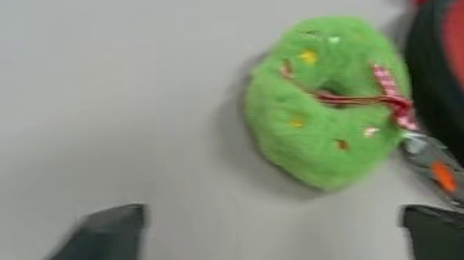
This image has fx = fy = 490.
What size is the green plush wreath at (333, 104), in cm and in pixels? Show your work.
Actual size: about 5.8 cm
Opposite edges: (271, 49), (389, 153)
Apparent size = sqrt((389 - 271)^2 + (153 - 49)^2) = 157 px
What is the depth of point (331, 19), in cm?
18.6
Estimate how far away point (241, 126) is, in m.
0.177
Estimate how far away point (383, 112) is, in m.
0.165
